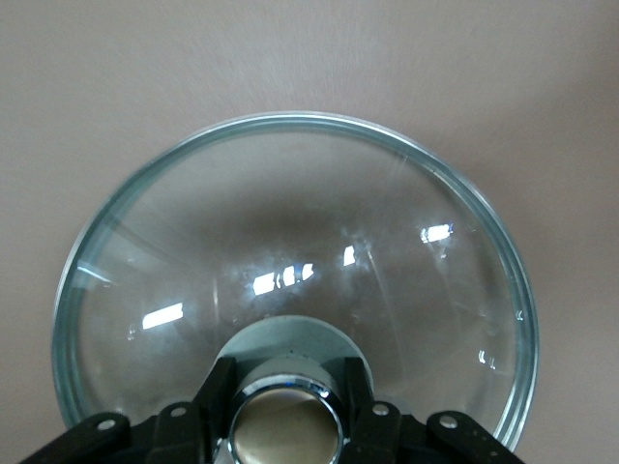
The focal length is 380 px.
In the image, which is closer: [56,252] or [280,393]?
[280,393]

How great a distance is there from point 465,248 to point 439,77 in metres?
0.09

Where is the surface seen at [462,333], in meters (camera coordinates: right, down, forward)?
(0.082, 0.053, 0.203)

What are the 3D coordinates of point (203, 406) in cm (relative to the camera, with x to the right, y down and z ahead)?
(-3.6, 5.6, 12.1)

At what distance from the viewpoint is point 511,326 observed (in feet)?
0.67

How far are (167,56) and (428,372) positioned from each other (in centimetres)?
20.6

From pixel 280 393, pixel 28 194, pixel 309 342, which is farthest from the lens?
pixel 28 194

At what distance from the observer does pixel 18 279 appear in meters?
0.18

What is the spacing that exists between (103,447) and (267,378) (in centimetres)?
4.8

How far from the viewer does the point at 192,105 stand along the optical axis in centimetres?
17.4

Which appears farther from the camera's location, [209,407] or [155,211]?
[155,211]

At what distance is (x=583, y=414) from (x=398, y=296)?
5.79 inches

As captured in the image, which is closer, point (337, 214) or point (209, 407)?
point (209, 407)

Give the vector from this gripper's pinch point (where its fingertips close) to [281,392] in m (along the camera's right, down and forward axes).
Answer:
(0.001, -0.013, -0.046)

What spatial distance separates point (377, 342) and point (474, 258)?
68mm

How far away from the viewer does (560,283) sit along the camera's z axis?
0.687 feet

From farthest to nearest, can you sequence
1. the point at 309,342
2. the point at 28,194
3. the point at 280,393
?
the point at 28,194
the point at 309,342
the point at 280,393

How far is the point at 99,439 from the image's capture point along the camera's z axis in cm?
10.0

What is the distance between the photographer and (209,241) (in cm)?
18.7

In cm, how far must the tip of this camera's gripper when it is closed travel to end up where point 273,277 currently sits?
5.1

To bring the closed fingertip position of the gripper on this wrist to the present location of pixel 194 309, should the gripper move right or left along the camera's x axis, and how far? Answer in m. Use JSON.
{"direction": "left", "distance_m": 0.050}

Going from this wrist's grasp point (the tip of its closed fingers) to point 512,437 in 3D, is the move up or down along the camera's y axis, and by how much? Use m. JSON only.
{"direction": "down", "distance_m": 0.053}

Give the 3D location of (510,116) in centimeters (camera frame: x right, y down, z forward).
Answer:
(10.0, -6.1, 18.8)

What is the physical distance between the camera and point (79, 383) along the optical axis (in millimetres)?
189

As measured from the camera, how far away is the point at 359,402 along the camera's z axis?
123mm

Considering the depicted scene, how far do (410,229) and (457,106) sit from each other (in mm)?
65

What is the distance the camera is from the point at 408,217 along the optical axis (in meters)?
0.19
